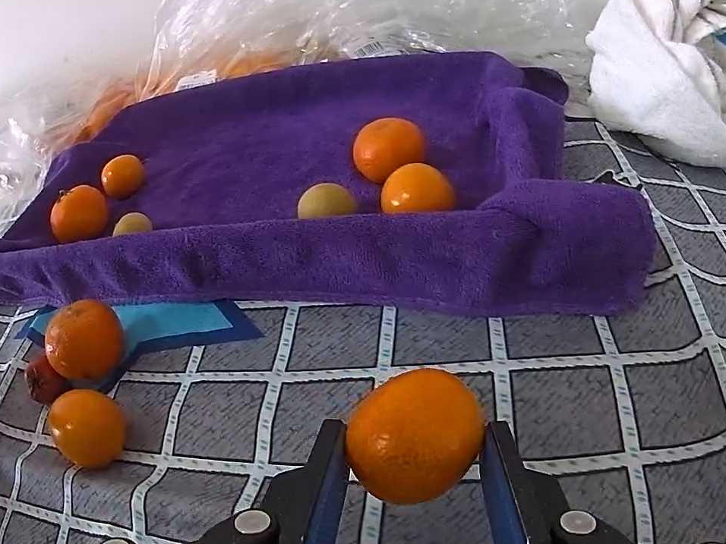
Prompt: If this photo were printed as a transparency, would the white cloth located at (664,81) appear on the right or left when viewed face-up?
Response: Right

Prompt: Right or left: which direction should I push the purple towel-lined tray located at (230,153) to close its gap with the photo's centre line?
Response: Right

